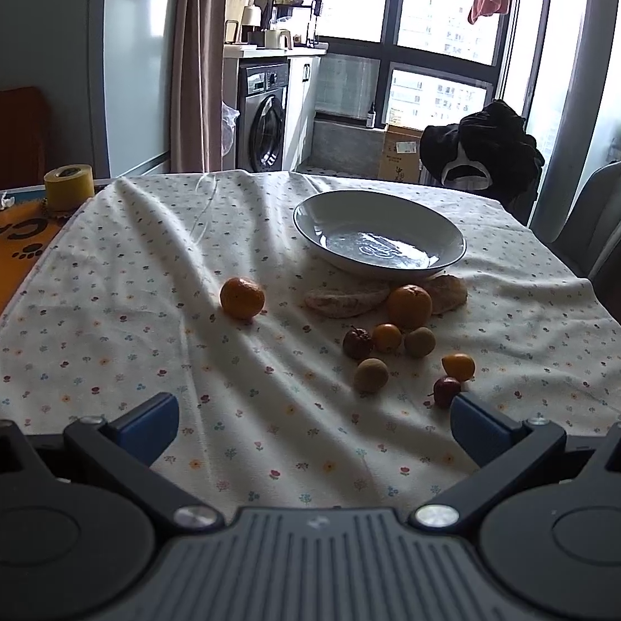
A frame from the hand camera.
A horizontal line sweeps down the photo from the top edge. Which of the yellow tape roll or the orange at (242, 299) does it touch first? the yellow tape roll
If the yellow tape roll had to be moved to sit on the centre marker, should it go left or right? right
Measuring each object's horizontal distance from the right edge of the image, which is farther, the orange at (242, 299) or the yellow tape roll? the yellow tape roll
